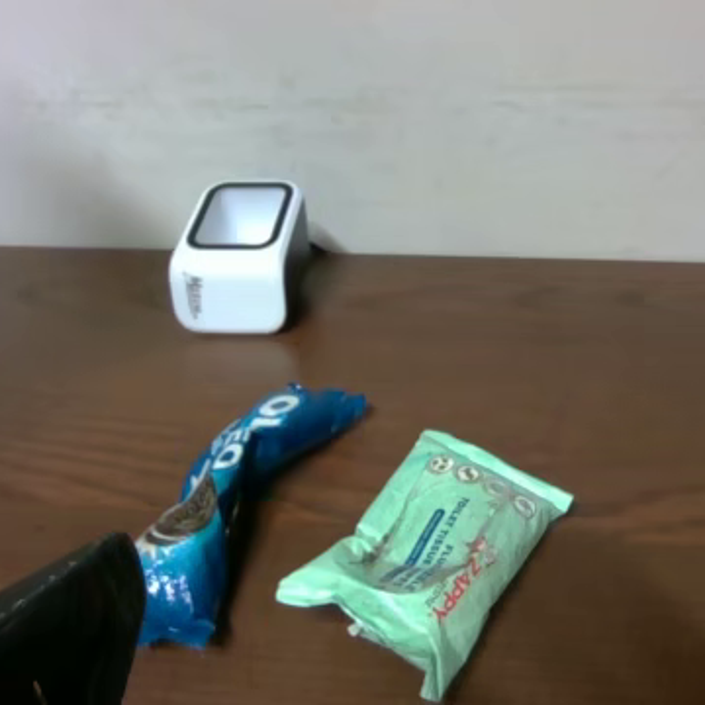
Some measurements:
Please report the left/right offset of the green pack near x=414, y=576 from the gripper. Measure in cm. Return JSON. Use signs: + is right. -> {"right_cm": -1.5}
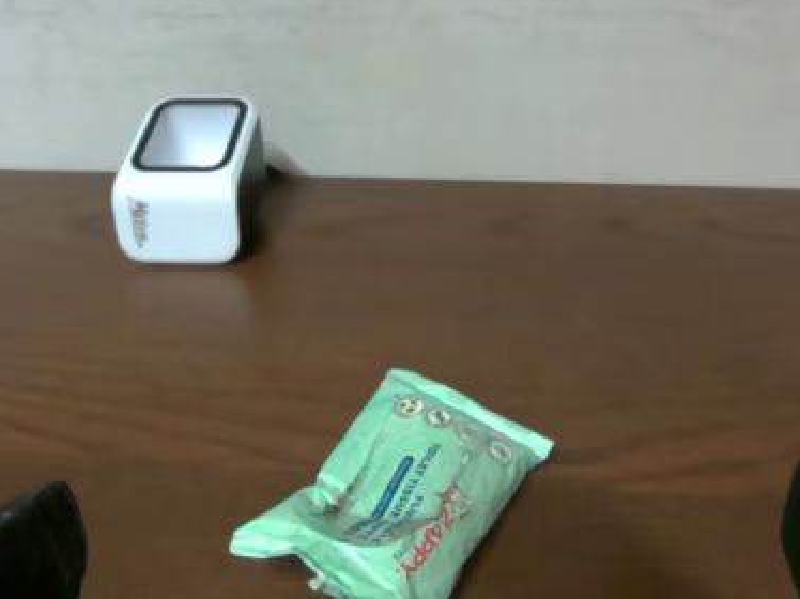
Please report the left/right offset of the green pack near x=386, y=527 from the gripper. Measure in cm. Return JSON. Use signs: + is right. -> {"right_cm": -1.3}
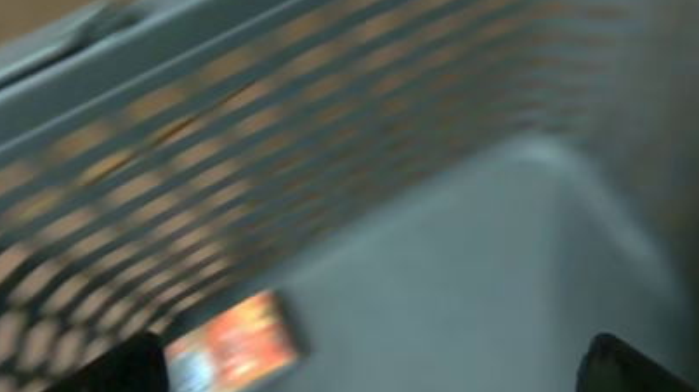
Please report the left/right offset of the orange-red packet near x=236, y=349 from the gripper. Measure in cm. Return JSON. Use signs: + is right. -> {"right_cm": -8.8}
